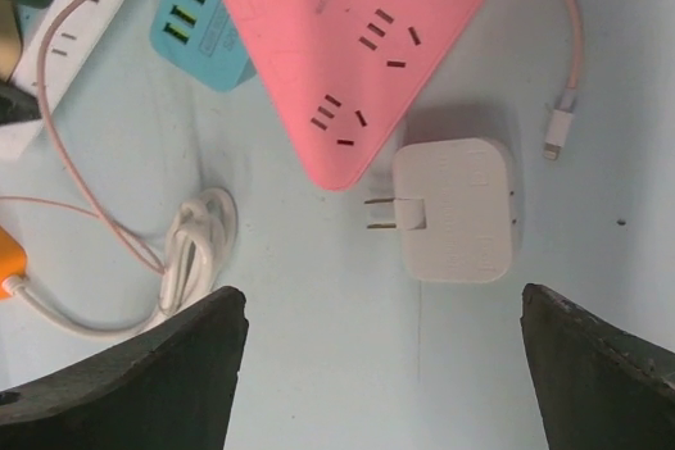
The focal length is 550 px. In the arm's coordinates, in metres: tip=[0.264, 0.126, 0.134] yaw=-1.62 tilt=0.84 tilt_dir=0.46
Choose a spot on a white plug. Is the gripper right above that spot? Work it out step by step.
White plug: pixel (457, 223)
Spot straight below the gripper: (497, 234)
Gap right in the picture ≈ -0.019 m
Gap up in the picture ≈ 0.003 m
Picture right, in the arm's axes = (cos(yaw), sin(yaw)) = (cos(-1.62), sin(-1.62)) = (-0.049, -0.999)
Picture up, in the arm's axes = (-sin(yaw), cos(yaw)) = (0.999, -0.049)
Move = gap right * picture right + gap up * picture up = -0.019 * (-0.049, -0.999) + 0.003 * (0.999, -0.049) = (0.004, 0.019) m
Goal = tip + move = (0.264, 0.126) + (0.004, 0.019) = (0.268, 0.145) m
Length of the move = sqrt(0.004^2 + 0.019^2) = 0.019 m
Lined up (within 0.02 m)? 0.019 < 0.02, so yes
